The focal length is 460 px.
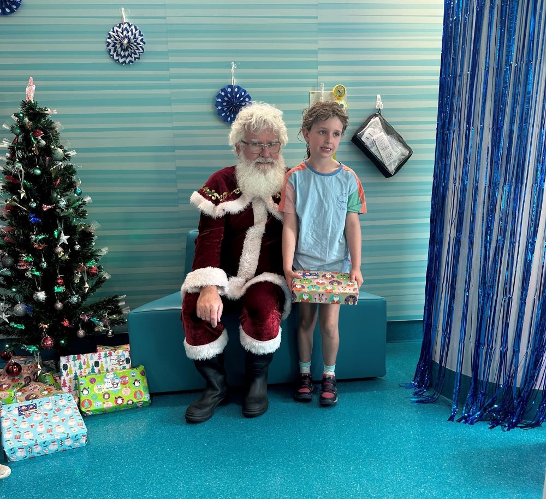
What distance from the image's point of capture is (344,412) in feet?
7.34

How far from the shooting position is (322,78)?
2.94 metres

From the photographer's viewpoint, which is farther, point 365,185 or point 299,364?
point 365,185

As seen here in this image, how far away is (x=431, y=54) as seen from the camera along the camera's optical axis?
2980mm

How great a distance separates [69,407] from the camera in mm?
2139

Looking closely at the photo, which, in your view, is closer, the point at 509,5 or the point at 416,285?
the point at 509,5

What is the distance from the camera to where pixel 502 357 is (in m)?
2.08

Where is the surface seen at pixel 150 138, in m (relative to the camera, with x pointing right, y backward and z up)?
(-0.77, -2.90, 0.70)

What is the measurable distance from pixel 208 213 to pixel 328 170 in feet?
2.09

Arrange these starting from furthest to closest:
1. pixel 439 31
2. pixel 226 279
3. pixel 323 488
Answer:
pixel 439 31 → pixel 226 279 → pixel 323 488

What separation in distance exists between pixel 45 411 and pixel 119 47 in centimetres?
206

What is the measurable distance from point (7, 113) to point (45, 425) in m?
1.89

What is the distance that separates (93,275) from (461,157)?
2.05m

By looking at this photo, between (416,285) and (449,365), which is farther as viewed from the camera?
(416,285)

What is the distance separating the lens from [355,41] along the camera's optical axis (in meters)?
2.92

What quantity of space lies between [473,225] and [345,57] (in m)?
1.44

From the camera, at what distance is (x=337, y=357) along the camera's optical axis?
251 centimetres

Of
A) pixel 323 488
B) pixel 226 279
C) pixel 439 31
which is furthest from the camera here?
pixel 439 31

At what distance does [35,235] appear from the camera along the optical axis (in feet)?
7.99

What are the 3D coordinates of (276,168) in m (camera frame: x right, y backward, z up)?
(0.02, -2.35, 0.41)

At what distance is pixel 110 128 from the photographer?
9.42 feet

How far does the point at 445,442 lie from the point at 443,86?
1.66 meters

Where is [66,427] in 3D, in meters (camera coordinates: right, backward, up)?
(-0.90, -2.00, -0.77)
